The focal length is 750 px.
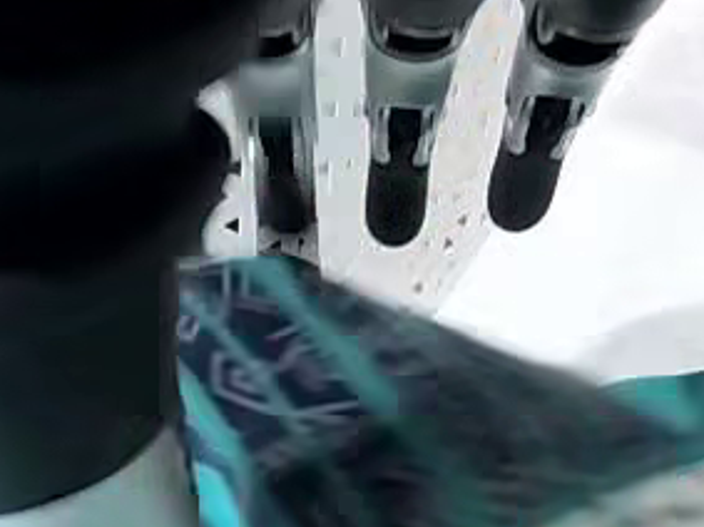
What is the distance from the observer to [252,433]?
131 millimetres

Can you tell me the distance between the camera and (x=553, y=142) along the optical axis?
151 mm

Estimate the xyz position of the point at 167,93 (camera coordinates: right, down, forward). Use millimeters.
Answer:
(-13, -12, 58)

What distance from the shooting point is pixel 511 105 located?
0.154m

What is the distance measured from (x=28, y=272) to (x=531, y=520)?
109mm

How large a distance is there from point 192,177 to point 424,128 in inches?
4.56

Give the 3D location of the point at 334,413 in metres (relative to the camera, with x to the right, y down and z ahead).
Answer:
(-0.003, 0.027, 0.132)

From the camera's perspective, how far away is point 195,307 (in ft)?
0.478

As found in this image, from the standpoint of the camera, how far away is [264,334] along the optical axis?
0.142 metres

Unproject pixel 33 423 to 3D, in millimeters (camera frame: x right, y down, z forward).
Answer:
(-29, 14, 66)

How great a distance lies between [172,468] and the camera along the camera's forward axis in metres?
0.080

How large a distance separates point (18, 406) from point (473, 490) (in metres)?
0.093

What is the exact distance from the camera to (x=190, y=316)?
145 millimetres

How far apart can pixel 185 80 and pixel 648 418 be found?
12.9cm

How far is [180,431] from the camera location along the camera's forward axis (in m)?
0.081

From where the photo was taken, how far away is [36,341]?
0.060m
